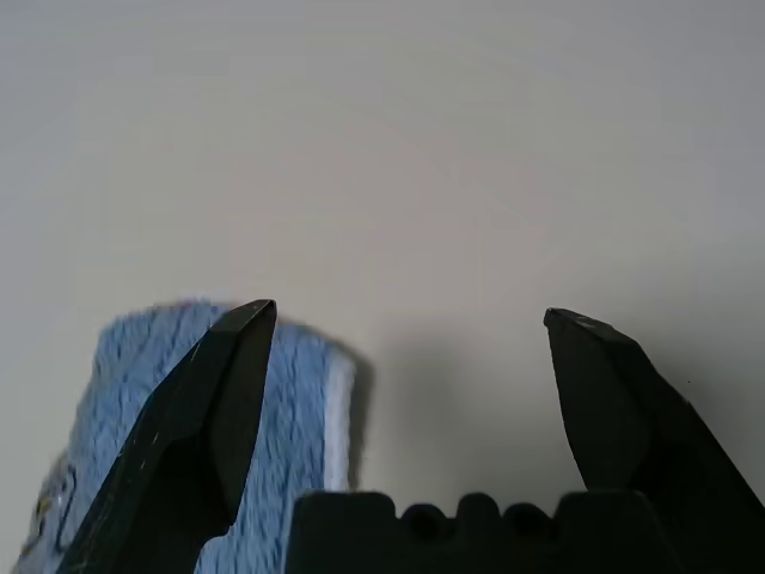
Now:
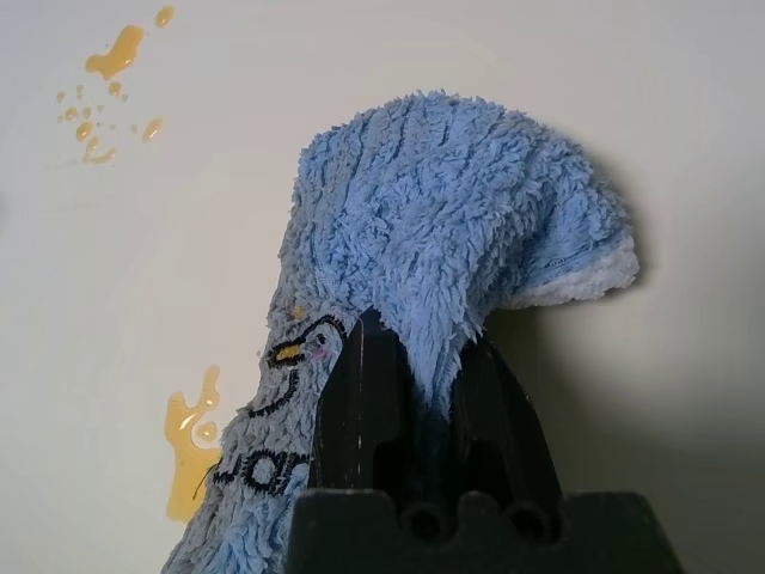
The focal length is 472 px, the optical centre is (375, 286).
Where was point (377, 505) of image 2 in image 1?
on the gripper
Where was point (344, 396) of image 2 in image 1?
on the gripper
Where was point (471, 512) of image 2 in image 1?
on the gripper
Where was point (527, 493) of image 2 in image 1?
on the gripper
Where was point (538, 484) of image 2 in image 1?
on the gripper
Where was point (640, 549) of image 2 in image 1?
on the gripper
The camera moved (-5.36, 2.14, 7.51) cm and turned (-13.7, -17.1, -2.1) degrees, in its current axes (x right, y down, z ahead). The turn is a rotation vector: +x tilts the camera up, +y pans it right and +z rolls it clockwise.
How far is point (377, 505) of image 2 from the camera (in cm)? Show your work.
Match in image 1: it moves with the camera, so can't triangulate
Estimated depth: about 6.2 cm
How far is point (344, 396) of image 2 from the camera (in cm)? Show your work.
Match in image 1: it moves with the camera, so can't triangulate
Estimated depth: about 8.6 cm
